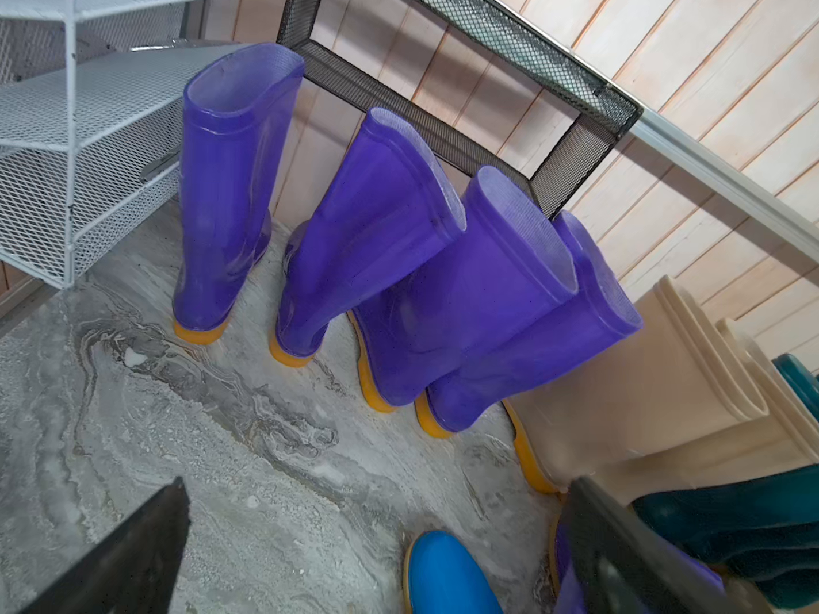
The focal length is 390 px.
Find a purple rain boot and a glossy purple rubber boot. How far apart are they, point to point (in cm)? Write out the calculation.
Purple rain boot: pixel (238, 98), depth ≈ 26.3 cm
Glossy purple rubber boot: pixel (599, 318), depth ≈ 32.0 cm
Offset across the image ≈ 31.4 cm
Depth offset = 32.0 − 26.3 = 5.7 cm
Straight-line distance = √(offset across the image² + depth offset²) = √(31.4² + 5.7²) = 31.9 cm
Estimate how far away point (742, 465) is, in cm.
37.3
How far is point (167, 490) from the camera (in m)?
0.088
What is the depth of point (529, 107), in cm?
49.9
